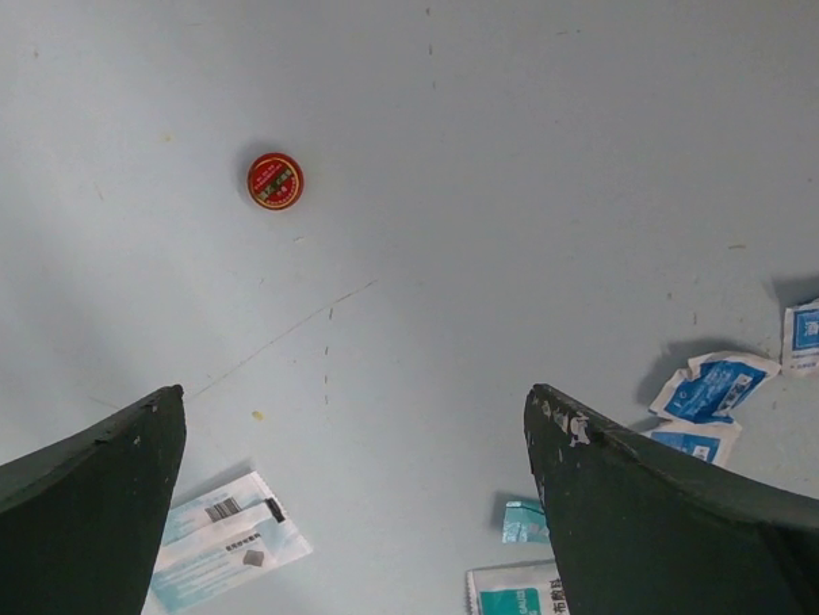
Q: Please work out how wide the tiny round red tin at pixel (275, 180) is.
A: roughly 2.7 centimetres
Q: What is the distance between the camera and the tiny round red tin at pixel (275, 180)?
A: roughly 26.9 centimetres
